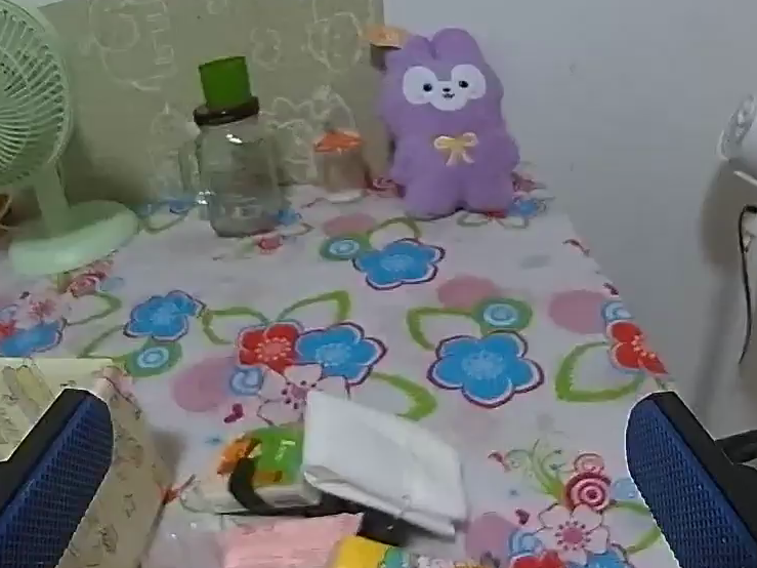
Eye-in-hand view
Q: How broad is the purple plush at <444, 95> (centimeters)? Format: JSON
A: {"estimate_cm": 12.1}
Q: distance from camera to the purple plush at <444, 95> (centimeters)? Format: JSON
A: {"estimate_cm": 65.9}
